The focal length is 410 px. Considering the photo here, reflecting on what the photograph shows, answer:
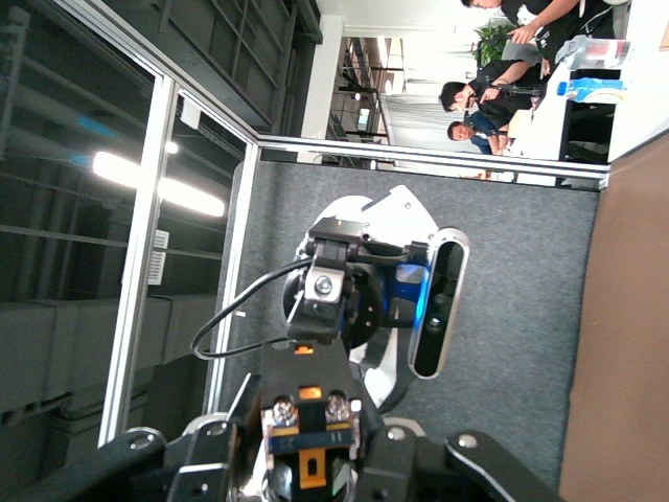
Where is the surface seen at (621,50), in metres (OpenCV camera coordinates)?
(0.835, -0.593, 1.176)

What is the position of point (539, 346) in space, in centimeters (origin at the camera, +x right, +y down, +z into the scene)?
(65.4, 30.3, 129.7)

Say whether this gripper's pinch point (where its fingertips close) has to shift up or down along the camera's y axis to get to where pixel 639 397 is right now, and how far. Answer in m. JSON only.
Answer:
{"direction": "down", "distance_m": 0.261}

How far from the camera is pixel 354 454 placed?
0.416 ft

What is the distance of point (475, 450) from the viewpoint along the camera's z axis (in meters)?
0.106

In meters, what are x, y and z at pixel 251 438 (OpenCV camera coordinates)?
(-0.028, 0.061, 0.131)

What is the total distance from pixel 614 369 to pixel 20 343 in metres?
2.849

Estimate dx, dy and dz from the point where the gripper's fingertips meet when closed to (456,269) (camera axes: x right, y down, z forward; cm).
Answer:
(8.8, -4.9, 9.9)

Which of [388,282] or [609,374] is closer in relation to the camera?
[388,282]

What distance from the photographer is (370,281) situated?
0.269 m

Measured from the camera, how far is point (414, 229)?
0.285 m

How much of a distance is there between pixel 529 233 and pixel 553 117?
1.094 meters

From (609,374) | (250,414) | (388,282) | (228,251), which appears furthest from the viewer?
(228,251)

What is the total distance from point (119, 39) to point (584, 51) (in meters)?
1.261

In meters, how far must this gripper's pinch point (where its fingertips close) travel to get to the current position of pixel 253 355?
1.383

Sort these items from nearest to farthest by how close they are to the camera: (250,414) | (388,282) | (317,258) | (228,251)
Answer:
(250,414) → (317,258) → (388,282) → (228,251)

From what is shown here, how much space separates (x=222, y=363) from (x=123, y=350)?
58.4 centimetres

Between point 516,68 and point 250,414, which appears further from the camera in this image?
point 516,68

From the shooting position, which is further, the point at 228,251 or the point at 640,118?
the point at 228,251

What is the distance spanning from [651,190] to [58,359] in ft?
10.235

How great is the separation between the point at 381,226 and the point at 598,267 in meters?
1.176

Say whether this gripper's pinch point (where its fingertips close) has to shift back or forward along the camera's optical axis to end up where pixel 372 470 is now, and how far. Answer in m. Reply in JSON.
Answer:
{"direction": "back", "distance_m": 0.069}

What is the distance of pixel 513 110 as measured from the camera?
2.645 metres

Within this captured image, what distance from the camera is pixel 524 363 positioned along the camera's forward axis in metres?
1.304

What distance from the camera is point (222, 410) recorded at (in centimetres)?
149.2

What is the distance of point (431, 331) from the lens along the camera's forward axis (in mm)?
278

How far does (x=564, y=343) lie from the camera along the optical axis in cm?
127.7
